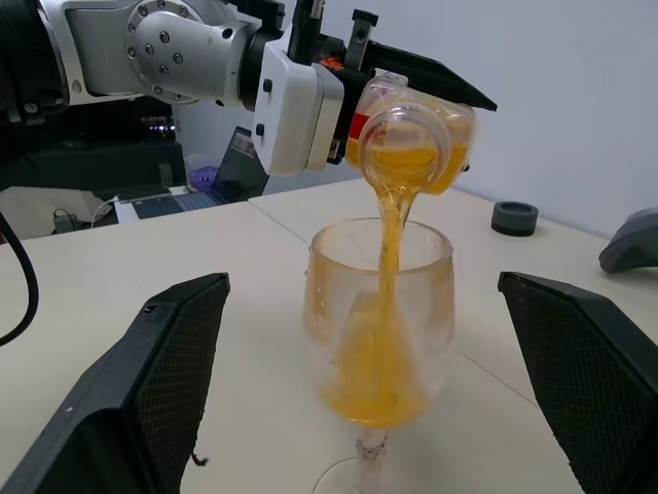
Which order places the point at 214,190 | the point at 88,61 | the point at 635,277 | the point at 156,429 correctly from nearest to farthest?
the point at 156,429 < the point at 88,61 < the point at 635,277 < the point at 214,190

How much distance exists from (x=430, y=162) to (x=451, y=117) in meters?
0.022

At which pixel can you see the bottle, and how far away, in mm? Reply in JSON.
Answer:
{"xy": [413, 140], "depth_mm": 164}

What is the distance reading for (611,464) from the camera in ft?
0.209

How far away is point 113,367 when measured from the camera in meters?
0.060

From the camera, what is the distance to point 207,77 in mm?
217

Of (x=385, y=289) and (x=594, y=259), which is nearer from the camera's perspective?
(x=385, y=289)

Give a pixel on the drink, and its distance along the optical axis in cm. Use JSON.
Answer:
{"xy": [389, 220], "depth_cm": 16.6}

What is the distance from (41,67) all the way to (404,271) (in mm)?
208

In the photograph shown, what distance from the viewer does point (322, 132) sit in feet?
0.558

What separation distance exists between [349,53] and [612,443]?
0.620 feet

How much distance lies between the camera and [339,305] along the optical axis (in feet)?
0.535

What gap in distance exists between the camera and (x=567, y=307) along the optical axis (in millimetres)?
75

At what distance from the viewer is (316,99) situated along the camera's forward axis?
0.524ft

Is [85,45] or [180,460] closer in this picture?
[180,460]

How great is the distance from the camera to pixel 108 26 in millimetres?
209

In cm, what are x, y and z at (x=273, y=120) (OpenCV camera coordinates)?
(-2.2, -5.2, 16.7)

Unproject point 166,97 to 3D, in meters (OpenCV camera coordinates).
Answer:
(-0.091, -0.085, 0.230)

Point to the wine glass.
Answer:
[378,339]

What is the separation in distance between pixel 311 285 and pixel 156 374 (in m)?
0.113
